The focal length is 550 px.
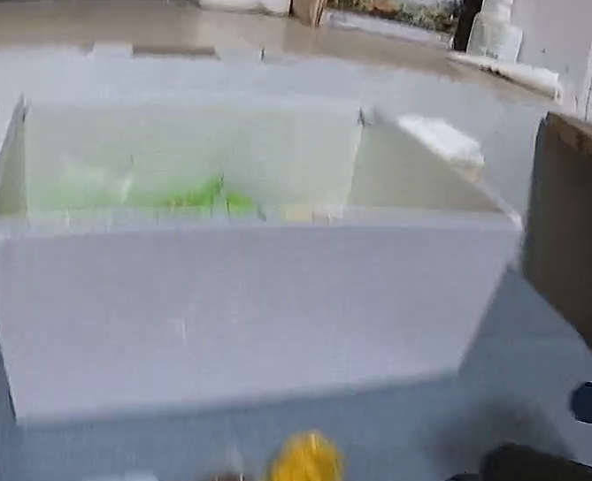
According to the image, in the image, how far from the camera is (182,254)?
229 mm

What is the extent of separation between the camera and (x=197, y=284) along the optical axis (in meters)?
0.241

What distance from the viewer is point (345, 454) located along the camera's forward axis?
0.281 meters

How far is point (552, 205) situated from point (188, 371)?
2.682ft

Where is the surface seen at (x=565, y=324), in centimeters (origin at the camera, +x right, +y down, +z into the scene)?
(25.1, 6.8, 45.6)

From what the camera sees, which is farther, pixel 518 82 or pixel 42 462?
pixel 518 82

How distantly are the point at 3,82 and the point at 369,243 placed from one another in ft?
1.335

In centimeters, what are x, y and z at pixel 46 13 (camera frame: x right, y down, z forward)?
(-34.6, -34.6, 68.7)

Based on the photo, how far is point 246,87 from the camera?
0.578m

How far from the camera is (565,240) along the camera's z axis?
96.4 centimetres

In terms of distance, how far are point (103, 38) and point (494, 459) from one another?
0.545 metres

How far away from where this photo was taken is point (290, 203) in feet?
1.571

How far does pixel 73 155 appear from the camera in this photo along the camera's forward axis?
1.273ft

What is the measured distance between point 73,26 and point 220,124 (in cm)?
32.3

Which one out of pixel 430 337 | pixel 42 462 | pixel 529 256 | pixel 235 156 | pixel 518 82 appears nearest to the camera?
pixel 42 462

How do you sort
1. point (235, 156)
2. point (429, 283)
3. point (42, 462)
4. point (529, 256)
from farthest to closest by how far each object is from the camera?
point (529, 256) → point (235, 156) → point (429, 283) → point (42, 462)

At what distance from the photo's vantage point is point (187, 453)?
25.9 cm

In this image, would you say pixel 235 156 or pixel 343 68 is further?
pixel 343 68

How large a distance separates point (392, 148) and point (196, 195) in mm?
164

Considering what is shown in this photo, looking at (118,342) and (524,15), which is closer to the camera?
(118,342)

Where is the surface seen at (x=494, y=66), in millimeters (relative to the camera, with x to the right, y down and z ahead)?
(343, -303, 858)

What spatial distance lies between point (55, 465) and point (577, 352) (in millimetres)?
414

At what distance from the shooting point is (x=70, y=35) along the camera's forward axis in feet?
1.748
